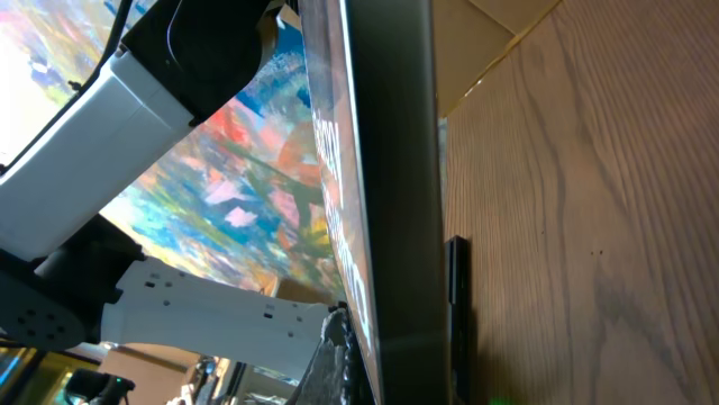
does the camera sit more than 300 millimeters from pixel (136, 28)
=> Nope.
Figure out whether pixel (509, 284) or pixel (581, 253) is nearer the camera.
=> Pixel (581, 253).
Tell me the distance between pixel (509, 284) and pixel (653, 333).
=> 153 millimeters.
Depth-wise, which is further back, pixel (481, 366) or pixel (190, 167)?
=> Pixel (190, 167).
Seen from the camera, which is farther off, pixel (292, 78) or pixel (653, 333)?
=> Pixel (292, 78).
how far is it pixel (190, 167) to pixel (136, 28)
=> 1067 millimeters.
